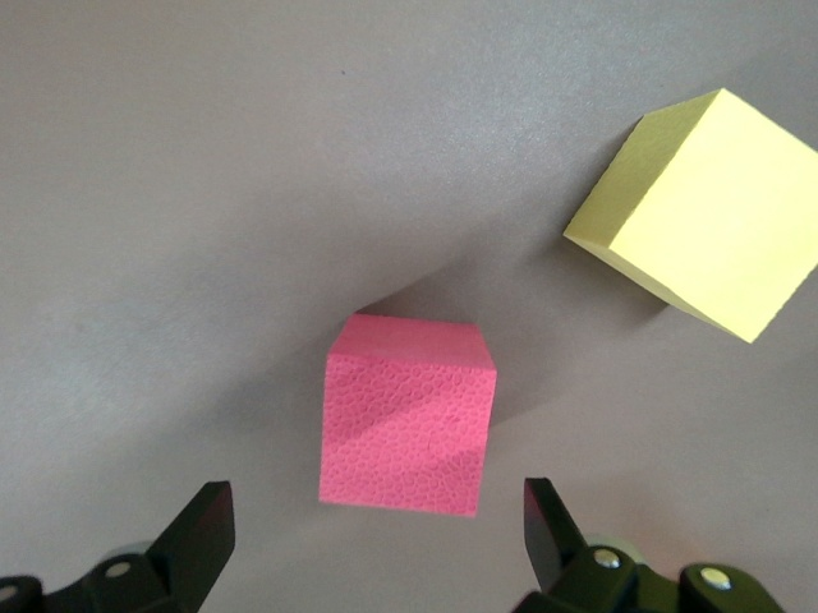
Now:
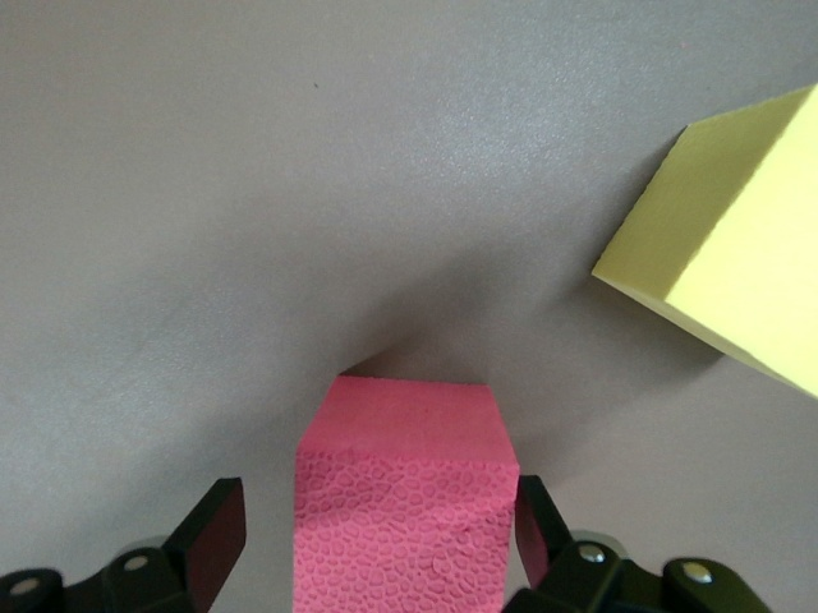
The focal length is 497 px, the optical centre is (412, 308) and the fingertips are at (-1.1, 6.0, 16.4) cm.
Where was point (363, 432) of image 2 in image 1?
[377, 346]
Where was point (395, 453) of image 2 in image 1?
[403, 359]
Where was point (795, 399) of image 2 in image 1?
[723, 341]
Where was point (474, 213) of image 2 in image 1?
[469, 182]
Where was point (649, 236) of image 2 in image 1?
[606, 202]
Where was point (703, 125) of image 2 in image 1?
[654, 115]
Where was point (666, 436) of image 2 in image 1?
[620, 371]
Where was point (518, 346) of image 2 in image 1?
[501, 293]
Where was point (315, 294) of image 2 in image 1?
[337, 245]
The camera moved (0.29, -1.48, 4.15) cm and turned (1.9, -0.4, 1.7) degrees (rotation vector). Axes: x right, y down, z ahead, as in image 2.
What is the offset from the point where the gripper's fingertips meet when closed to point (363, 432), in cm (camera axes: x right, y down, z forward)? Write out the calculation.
Same point in image 1: (377, 346)
Lens distortion: small
Corrected for the turn = (377, 346) rotated by (-1.9, 0.4, -1.7) degrees = (382, 364)
Shift in y = 364 - 432 = -68 px
Pixels from centre = 364 - 308 = 56 px
Depth = (focal length × move down - pixels from centre × move ahead) / shift = (497 × (-1.48) - 56 × 4.15) / (-68) = (-735.56 - 232.4) / (-68) = -967.96 / (-68) = 14.2 cm
Right of the camera = (x - centre x) × depth / focal length = (363 - 412) × 14.2 / 497 = -1.4 cm
Down from the camera = (y - centre y) × depth / focal length = (432 - 308) × 14.2 / 497 = 3.5 cm
From the fingertips = (right, down, depth) - fingertips = (-1.4, 3.5, 14.2) - (-1.1, 6.0, 16.4) = (-0.3, -2.5, -2.2) cm
Is that point where the fingertips would close? no
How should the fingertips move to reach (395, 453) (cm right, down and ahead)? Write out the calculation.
Same point in image 1: (403, 359)
Lens distortion: small
Corrected for the turn = (403, 359) rotated by (-1.9, 0.4, -1.7) degrees = (408, 376)
Shift in y = 376 - 453 = -77 px
Pixels from centre = 376 - 308 = 68 px
Depth = (focal length × move down - pixels from centre × move ahead) / shift = (497 × (-1.48) - 68 × 4.15) / (-77) = (-735.56 - 282.2) / (-77) = -1017.76 / (-77) = 13.2 cm
Right of the camera = (x - centre x) × depth / focal length = (395 - 412) × 13.2 / 497 = -0.5 cm
Down from the camera = (y - centre y) × depth / focal length = (453 - 308) × 13.2 / 497 = 3.9 cm
From the fingertips = (right, down, depth) - fingertips = (-0.5, 3.9, 13.2) - (-1.1, 6.0, 16.4) = (0.6, -2.1, -3.2) cm
Is that point where the fingertips would close? no
